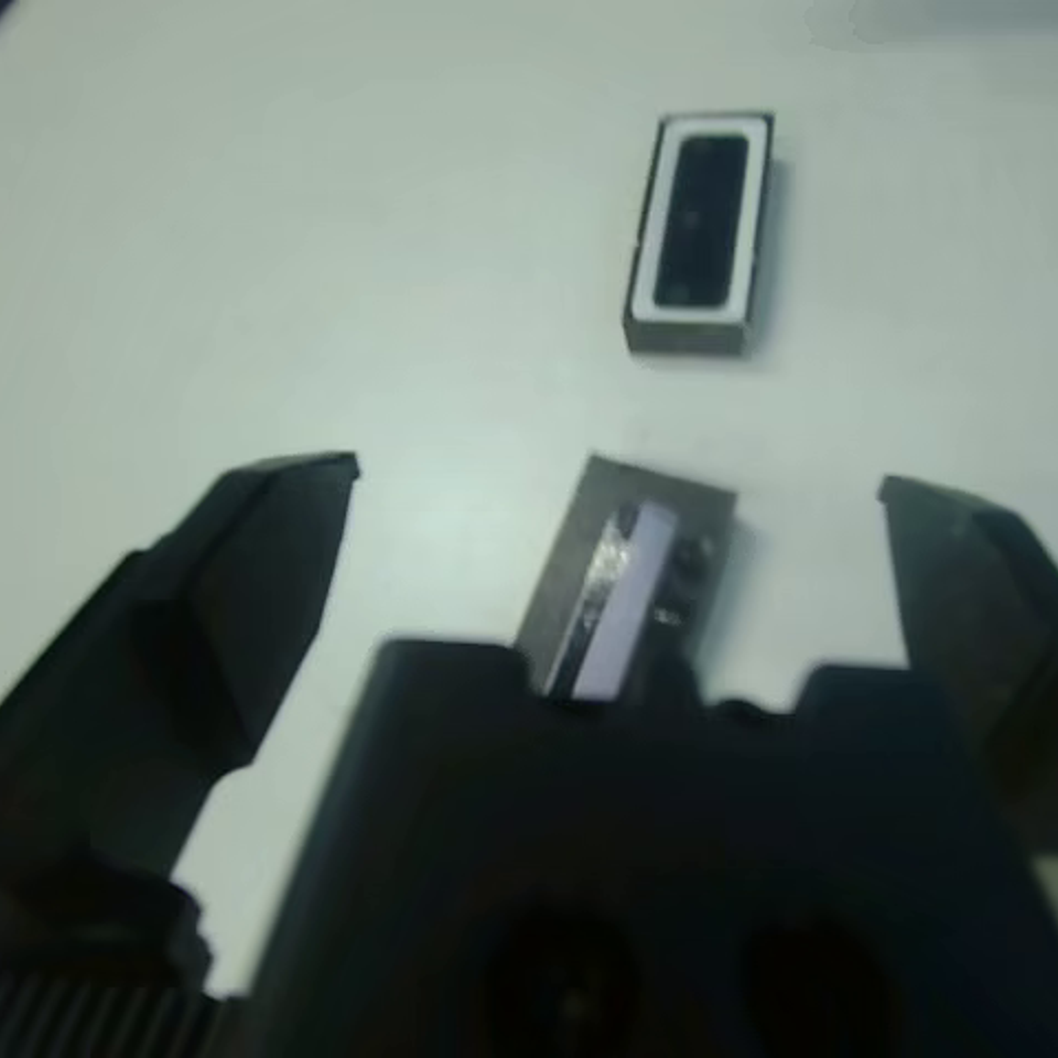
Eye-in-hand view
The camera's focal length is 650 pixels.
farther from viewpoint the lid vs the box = box
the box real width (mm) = 47
